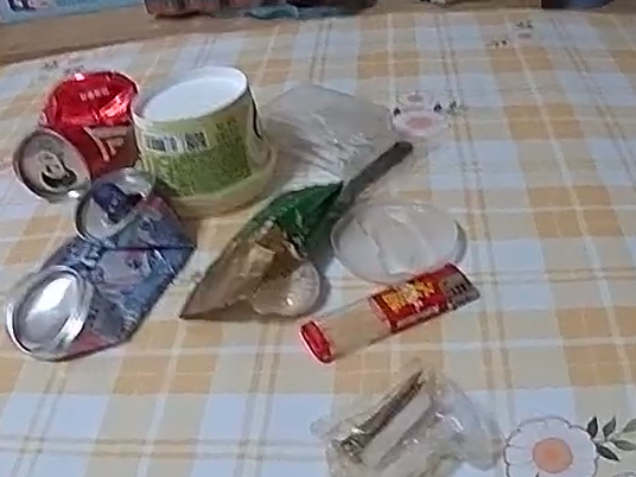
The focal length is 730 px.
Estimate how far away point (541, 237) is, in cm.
37.6
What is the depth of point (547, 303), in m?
0.341
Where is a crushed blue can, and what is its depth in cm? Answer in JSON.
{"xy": [102, 280], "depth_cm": 38.9}
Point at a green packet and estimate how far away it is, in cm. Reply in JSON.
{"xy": [266, 250], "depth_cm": 35.5}
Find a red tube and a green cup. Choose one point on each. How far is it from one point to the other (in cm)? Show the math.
Red tube: at (390, 309), depth ≈ 34.1 cm
Green cup: at (202, 139), depth ≈ 40.1 cm
Offset across the image ≈ 13.6 cm
Depth offset = 40.1 - 34.1 = 6.0 cm
Total distance = sqrt(offset across the image^2 + depth offset^2) = sqrt(13.6^2 + 6.0^2) = 14.9 cm
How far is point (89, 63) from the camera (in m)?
0.660
